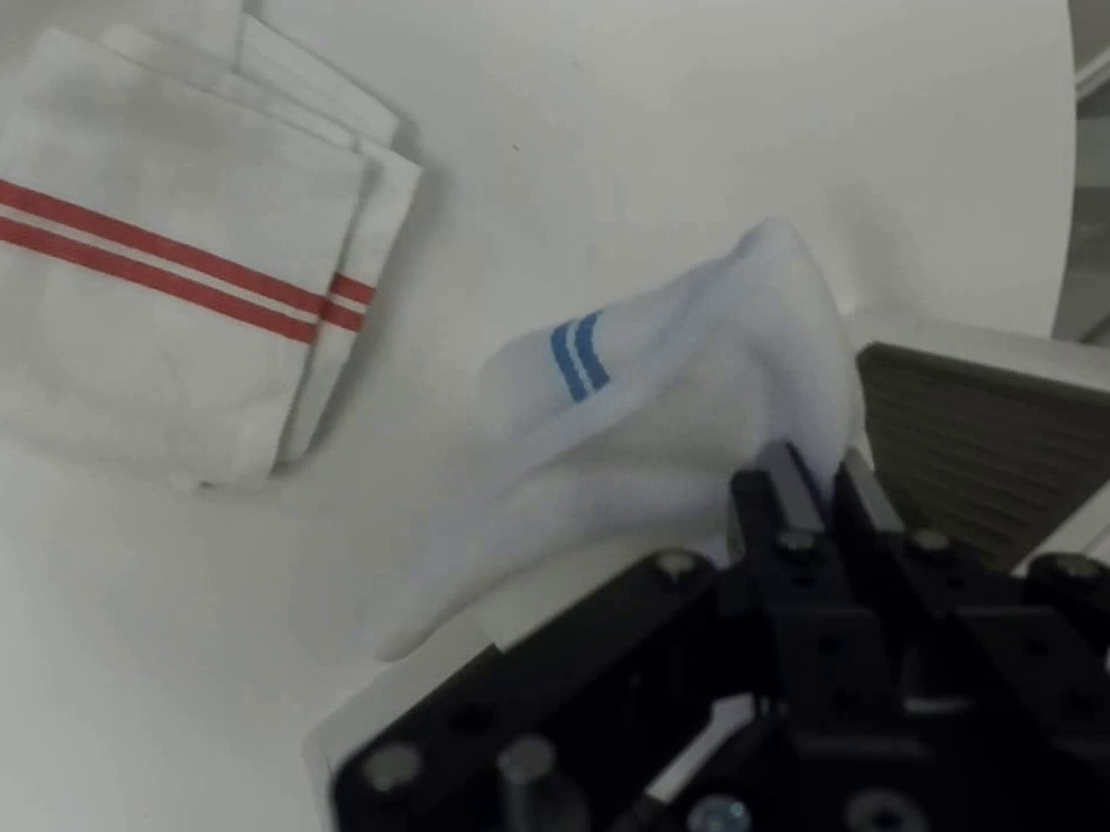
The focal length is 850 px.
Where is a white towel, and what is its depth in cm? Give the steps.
Position in the image: (124, 333)
Opposite edges: (81, 458), (211, 94)
Span in the image = sqrt((211 - 81)**2 + (458 - 94)**2) = 387 px
True span ~ 16.7 cm
Depth = focal length * true span / span in the image = 850 * 16.7 / 387 = 36.7 cm
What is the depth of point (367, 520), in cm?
47.4
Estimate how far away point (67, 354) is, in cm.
35.5
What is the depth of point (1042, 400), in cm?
44.5
